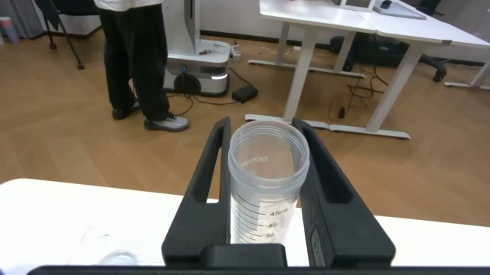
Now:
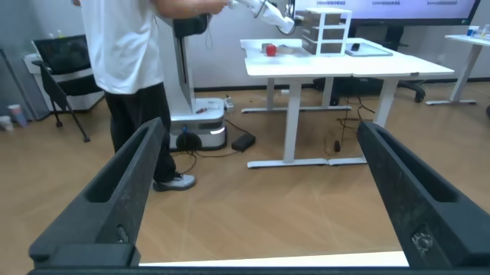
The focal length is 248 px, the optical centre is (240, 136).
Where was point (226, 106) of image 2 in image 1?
[232, 53]
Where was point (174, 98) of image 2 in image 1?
[176, 32]
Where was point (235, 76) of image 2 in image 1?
[247, 21]
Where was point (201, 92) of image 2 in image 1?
[209, 35]
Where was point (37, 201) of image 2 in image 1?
[24, 120]
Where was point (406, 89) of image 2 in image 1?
[427, 66]
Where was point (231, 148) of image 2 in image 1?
[231, 98]
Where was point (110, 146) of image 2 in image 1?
[105, 77]
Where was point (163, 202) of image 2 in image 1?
[152, 141]
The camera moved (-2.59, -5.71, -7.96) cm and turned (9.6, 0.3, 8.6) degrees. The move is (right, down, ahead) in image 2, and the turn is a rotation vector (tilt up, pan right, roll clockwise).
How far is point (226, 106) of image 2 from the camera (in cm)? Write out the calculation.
In image 1: (232, 53)
Lens distortion: small
With the camera's turn undone = (232, 53) rotated by (-9.6, -0.3, -8.6) degrees = (222, 99)
Parallax in y = 99 − 106 = -7 px, too small to triangulate
Depth by eye ≈ 262.4 cm
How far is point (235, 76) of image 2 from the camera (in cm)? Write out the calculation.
In image 1: (247, 21)
Lens distortion: small
With the camera's turn undone = (247, 21) rotated by (-9.6, -0.3, -8.6) degrees = (232, 68)
Parallax in y = 68 − 76 = -8 px, too small to triangulate
Depth by eye ≈ 317.6 cm
